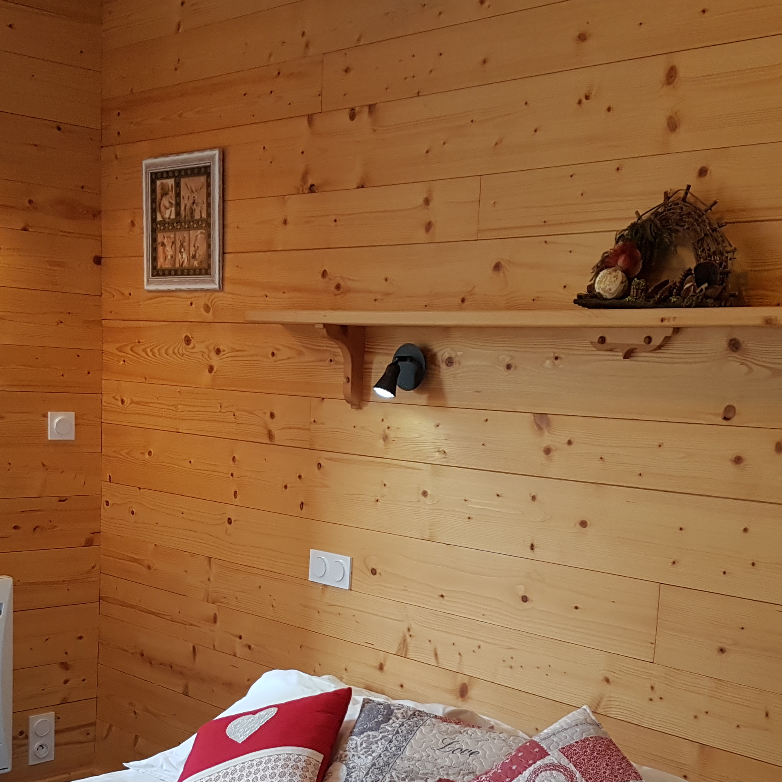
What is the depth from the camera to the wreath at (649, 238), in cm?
226.6
